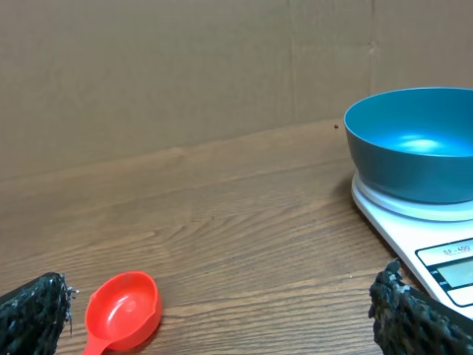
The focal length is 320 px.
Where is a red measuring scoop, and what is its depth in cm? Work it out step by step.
Position in the image: (121, 311)
Endpoints: (86, 313), (161, 313)
Apparent size = 161 − 86 = 75 px
Physical size ≈ 6.4 cm
Distance from the camera = focal length × physical size / apparent size = 320 × 6.4 / 75 = 27.3 cm
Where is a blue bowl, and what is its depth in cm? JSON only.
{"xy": [440, 143], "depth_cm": 37.4}
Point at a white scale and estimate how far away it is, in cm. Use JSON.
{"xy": [469, 261], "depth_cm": 26.3}
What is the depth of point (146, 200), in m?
0.465
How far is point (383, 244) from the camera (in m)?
0.319
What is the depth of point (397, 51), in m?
0.566
